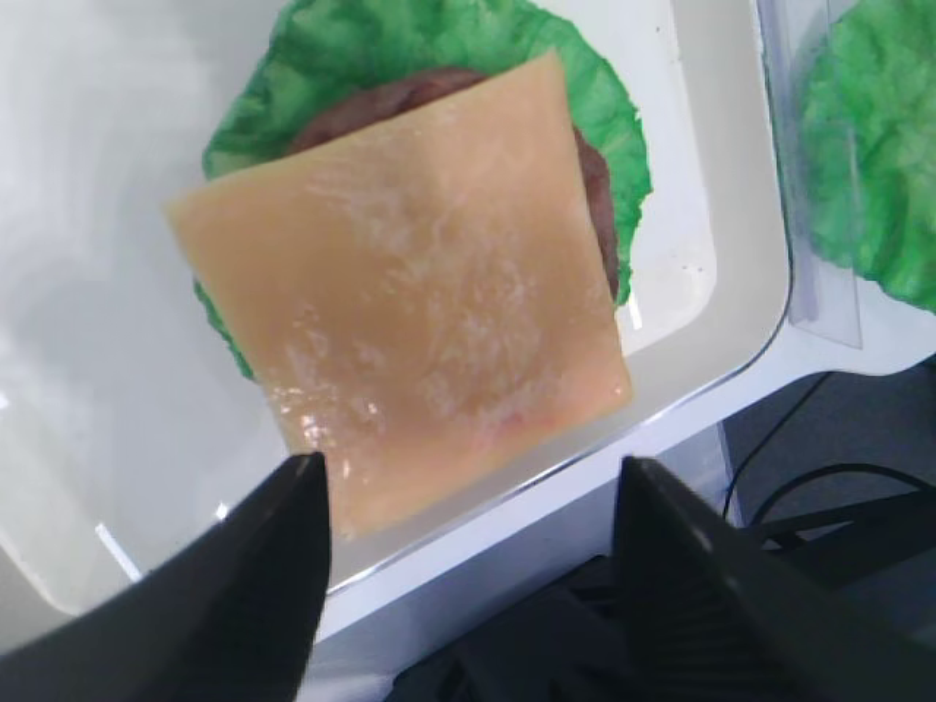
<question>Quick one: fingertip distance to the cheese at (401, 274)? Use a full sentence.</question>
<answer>Measured at the fingertips, my distance to the cheese at (401, 274) is 50 mm.</answer>
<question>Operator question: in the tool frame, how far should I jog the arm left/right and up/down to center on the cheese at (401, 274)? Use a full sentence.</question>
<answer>The gripper should go 15 mm to the left and 24 mm up.</answer>
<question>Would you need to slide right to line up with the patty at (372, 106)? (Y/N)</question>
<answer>N</answer>
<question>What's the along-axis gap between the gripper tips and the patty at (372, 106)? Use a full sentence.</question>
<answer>The forward offset of the patty at (372, 106) from the gripper's fingertips along the approach axis is 52 mm.</answer>
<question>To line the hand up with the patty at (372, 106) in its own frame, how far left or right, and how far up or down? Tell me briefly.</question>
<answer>It's 21 mm to the left and 57 mm up.</answer>
